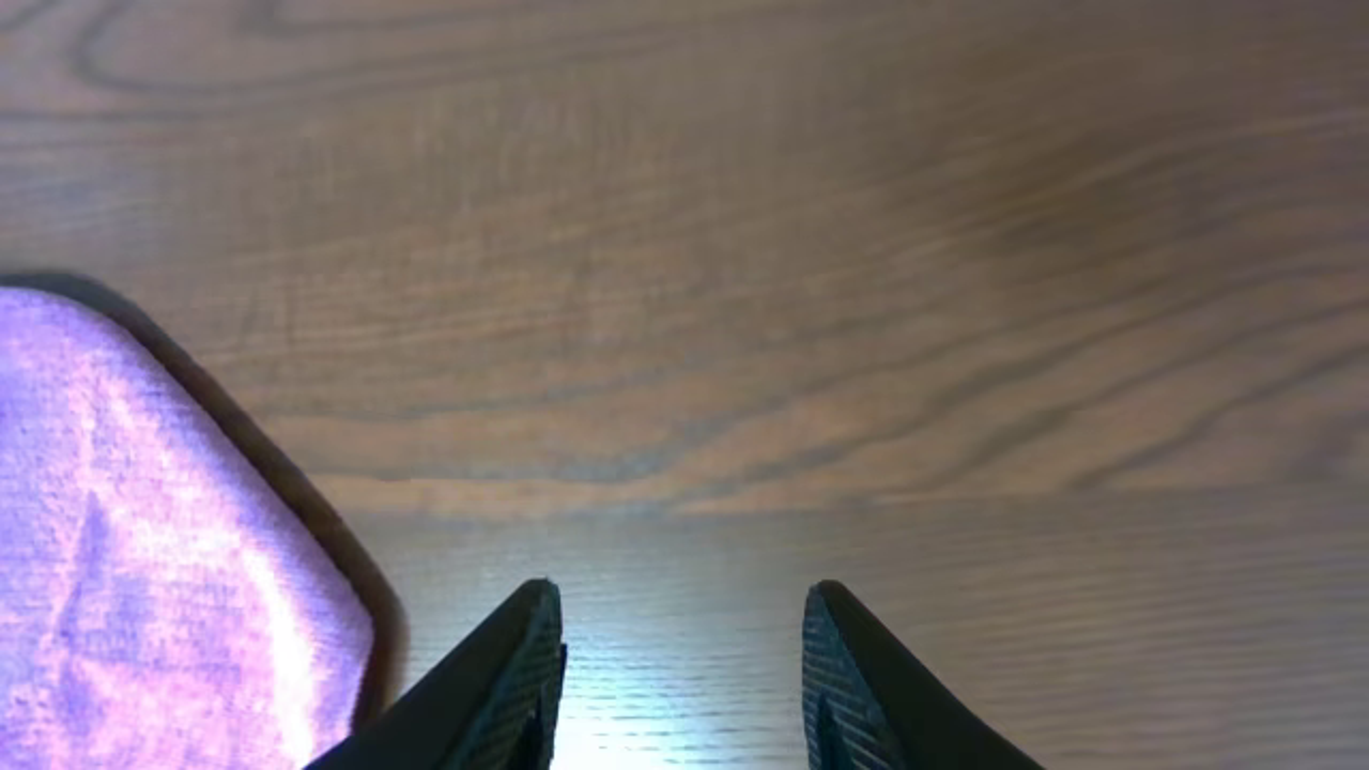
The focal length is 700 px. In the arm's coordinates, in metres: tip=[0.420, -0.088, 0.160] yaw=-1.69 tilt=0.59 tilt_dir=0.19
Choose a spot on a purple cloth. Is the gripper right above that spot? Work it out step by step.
Purple cloth: pixel (187, 623)
Where the gripper would land: (770, 533)
Error right in the picture ≈ -0.250 m
Error up in the picture ≈ -0.045 m
Picture right, in the arm's axes = (cos(yaw), sin(yaw)) = (cos(-1.69), sin(-1.69)) = (-0.119, -0.993)
Picture up, in the arm's axes = (-sin(yaw), cos(yaw)) = (0.993, -0.119)
Move = error right × picture right + error up × picture up = -0.250 × (-0.119, -0.993) + (-0.045) × (0.993, -0.119) = (-0.015, 0.254) m
New position = tip + move = (0.420, -0.088) + (-0.015, 0.254) = (0.405, 0.166) m
Distance to move = √((-0.015)² + 0.254²) = 0.254 m
Lined up (within 0.02 m)? 0.254 ≥ 0.02, so no
